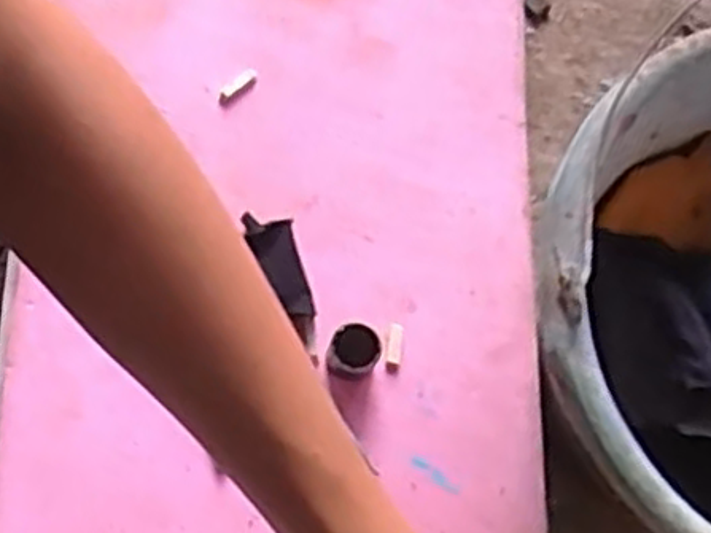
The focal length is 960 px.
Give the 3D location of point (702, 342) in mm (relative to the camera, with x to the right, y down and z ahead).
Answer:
(144, 33, 444)

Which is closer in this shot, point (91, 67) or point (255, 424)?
point (91, 67)

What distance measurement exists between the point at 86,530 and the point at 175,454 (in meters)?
0.057

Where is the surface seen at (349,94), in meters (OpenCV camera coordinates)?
(-0.005, -0.095, 0.544)

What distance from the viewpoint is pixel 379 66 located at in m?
0.555

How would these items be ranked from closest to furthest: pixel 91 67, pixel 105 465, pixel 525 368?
pixel 91 67 → pixel 105 465 → pixel 525 368

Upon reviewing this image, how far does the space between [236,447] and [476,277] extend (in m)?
0.244

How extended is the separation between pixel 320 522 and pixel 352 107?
294mm

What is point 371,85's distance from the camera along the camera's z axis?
1.800ft

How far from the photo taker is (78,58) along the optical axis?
255 mm

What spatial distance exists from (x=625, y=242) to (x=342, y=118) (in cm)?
15.7

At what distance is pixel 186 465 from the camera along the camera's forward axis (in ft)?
1.503

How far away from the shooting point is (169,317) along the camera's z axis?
0.288m

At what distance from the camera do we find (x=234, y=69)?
53.6cm

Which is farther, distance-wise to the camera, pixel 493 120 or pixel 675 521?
pixel 493 120

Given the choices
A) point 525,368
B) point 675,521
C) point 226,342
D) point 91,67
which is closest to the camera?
point 91,67

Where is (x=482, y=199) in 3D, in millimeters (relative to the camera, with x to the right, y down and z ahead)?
(65, -35, 538)

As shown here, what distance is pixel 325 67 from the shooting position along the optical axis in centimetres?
54.8

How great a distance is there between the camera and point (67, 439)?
0.451m

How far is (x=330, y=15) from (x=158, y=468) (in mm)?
279

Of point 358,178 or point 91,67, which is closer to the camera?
point 91,67

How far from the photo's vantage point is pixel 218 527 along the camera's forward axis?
1.484ft

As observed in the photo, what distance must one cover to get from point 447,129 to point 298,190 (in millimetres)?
91
